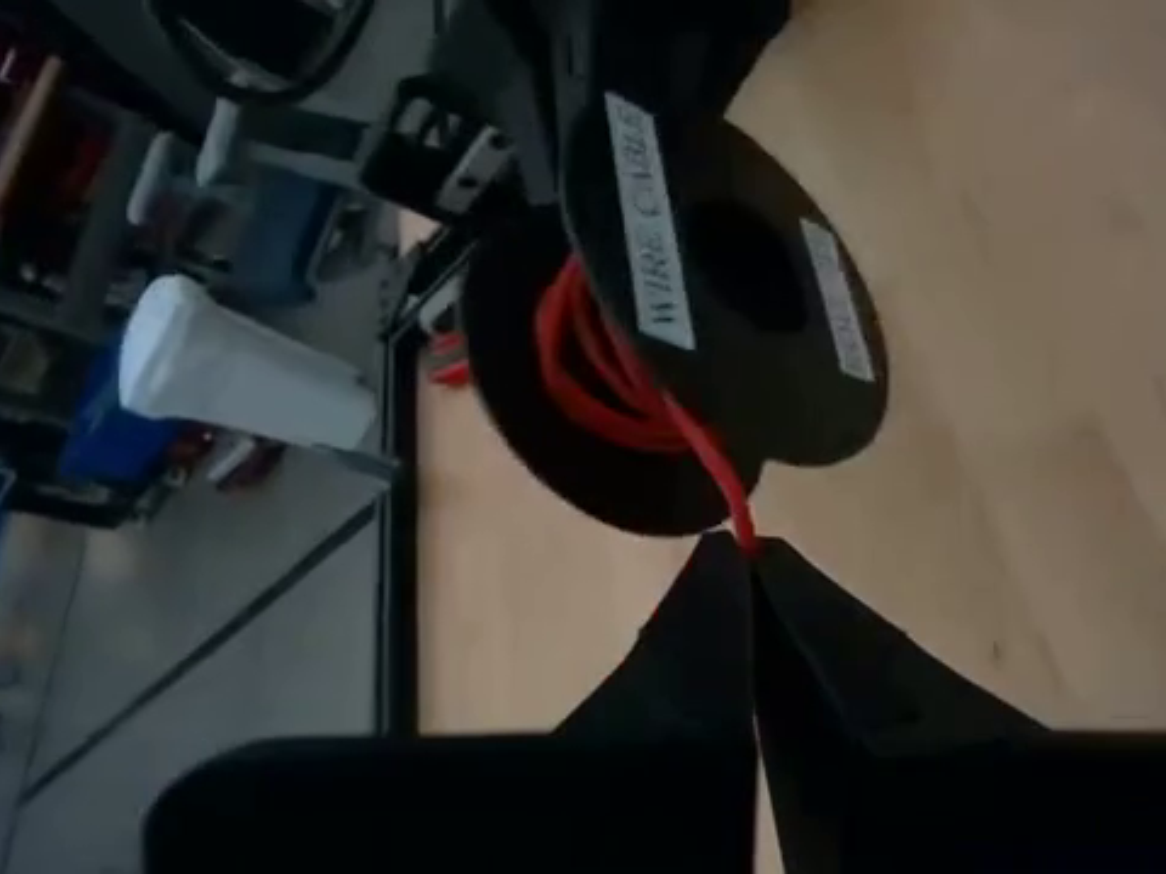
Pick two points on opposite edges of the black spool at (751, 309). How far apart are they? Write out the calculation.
Physical size ≈ 7.1 cm
Edges: (590, 106), (862, 448)
Apparent size = √((862 - 590)² + (448 - 106)²) = 437 px
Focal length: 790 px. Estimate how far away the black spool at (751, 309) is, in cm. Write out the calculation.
Distance = focal length · physical size / apparent size = 790 · 7.1 / 437 = 12.8 cm
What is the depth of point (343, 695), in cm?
198.2
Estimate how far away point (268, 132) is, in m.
1.62
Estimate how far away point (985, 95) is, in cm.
31.3
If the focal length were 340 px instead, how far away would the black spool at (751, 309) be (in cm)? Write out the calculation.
Distance = focal length · physical size / apparent size = 340 · 7.1 / 437 = 5.5 cm
